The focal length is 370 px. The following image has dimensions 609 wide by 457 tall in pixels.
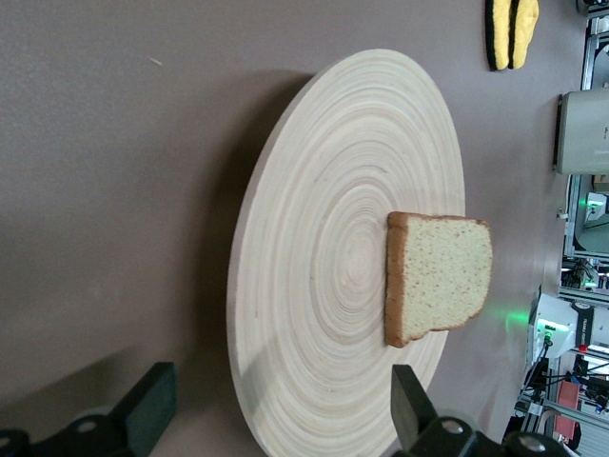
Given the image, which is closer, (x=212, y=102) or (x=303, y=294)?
(x=212, y=102)

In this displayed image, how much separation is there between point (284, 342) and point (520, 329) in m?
1.005

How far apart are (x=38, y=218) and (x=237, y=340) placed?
92 millimetres

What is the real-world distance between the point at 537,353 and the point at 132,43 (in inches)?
51.83

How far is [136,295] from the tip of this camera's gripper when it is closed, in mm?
75

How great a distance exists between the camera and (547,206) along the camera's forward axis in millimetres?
1154

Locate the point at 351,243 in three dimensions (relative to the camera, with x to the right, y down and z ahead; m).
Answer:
(0.033, 0.008, 0.280)

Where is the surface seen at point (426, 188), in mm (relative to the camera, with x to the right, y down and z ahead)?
(111, -41, 342)

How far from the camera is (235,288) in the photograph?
0.163 metres

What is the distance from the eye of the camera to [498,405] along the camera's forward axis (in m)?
0.859

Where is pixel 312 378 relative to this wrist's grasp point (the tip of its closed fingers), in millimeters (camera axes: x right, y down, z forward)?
(14, 35, 81)

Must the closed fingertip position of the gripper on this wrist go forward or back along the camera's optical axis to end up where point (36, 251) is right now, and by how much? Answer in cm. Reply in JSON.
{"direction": "back", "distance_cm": 3.0}

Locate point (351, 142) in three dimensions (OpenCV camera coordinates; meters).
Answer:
(0.030, -0.061, 0.250)

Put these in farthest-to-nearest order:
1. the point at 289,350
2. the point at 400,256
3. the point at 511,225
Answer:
the point at 511,225 > the point at 400,256 > the point at 289,350

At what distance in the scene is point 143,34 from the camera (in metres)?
0.156

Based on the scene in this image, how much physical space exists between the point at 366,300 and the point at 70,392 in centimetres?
21.4

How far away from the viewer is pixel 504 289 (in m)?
0.779

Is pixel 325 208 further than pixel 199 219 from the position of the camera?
Yes

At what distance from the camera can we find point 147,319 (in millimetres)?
170

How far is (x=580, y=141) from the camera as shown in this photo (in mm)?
1071

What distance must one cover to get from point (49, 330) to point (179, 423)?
0.086 meters

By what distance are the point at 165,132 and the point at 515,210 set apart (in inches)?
31.39

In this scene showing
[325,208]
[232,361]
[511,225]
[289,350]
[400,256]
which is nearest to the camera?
[232,361]

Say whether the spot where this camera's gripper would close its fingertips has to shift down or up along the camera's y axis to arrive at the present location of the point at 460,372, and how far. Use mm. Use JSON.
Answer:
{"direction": "down", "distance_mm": 158}

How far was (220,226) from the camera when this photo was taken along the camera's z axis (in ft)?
0.653

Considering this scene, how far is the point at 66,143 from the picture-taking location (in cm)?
13.8

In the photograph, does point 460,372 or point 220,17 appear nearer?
point 220,17
